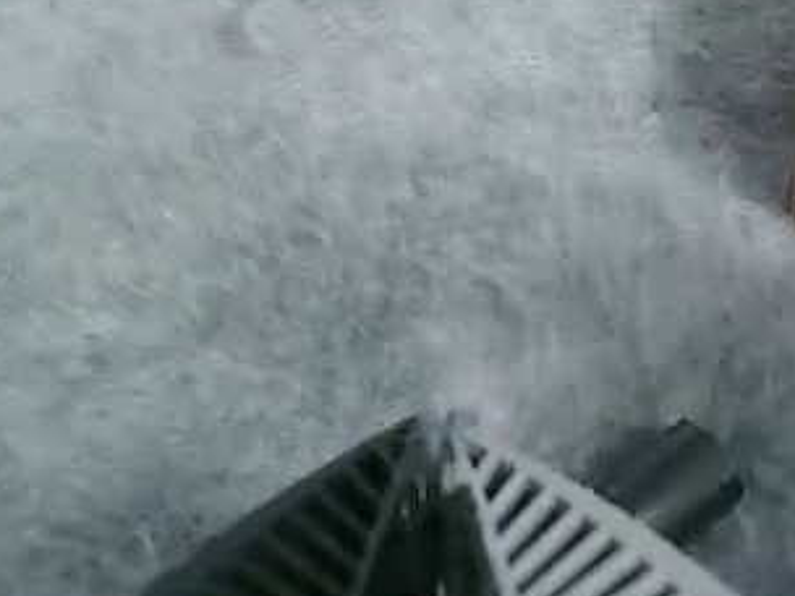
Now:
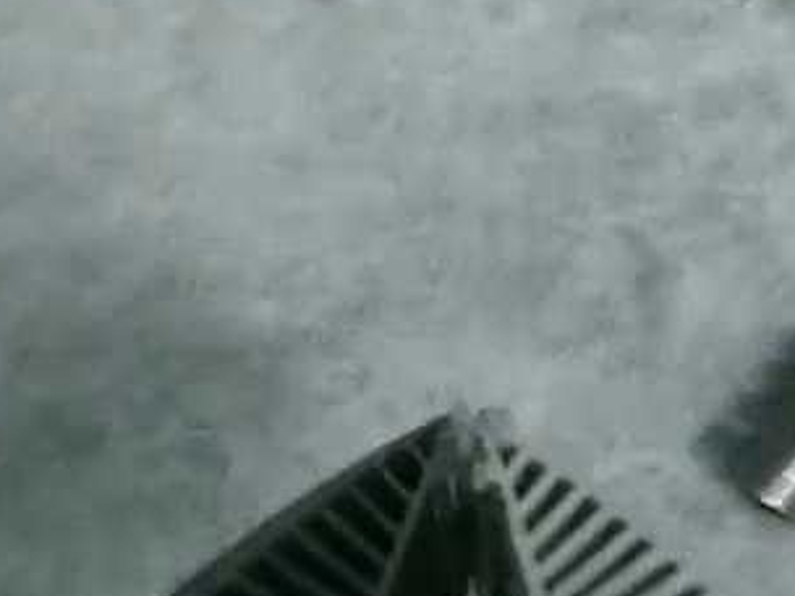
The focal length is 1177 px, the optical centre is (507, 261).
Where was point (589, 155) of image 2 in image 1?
[461, 248]
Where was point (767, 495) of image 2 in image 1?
hidden
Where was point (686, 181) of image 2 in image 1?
[552, 284]
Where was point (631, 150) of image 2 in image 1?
[504, 250]
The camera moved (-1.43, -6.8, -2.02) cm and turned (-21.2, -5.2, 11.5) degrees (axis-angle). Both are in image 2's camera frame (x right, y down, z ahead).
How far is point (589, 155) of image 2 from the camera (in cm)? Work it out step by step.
Same point in image 1: (461, 248)
Lens distortion: small
Without the rotation = (461, 248) rotated by (21.2, 5.2, -11.5) degrees = (521, -208)
Shift in y = -208 - 155 = -363 px
Pixels from centre = -208 - 261 = -469 px
Depth = (focal length · move down - pixels from centre · move ahead) / shift = (1177 · (-6.8) - (-469) · (-2.02)) / (-363) = (-8003.6 - 947.38) / (-363) = -8950.98 / (-363) = 24.7 cm
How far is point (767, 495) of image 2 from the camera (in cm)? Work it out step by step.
Same point in image 1: hidden, so can't triangulate
Depth by eye ≈ 21.4 cm
